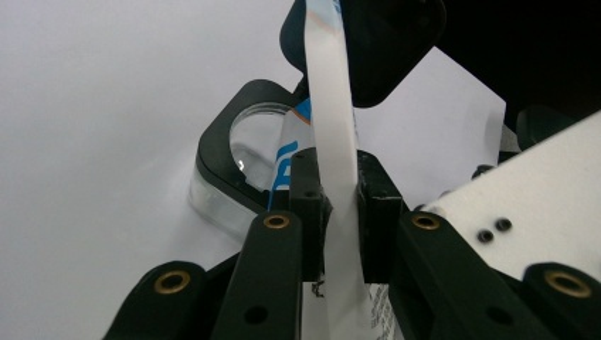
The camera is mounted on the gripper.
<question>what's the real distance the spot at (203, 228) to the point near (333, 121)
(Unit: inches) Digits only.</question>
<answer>6.3</answer>
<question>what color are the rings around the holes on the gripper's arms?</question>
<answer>brassy gold</answer>
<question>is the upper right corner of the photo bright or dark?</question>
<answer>very dark</answer>
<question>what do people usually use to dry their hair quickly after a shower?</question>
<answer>a hair dryer</answer>
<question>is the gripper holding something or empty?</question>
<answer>holding something</answer>
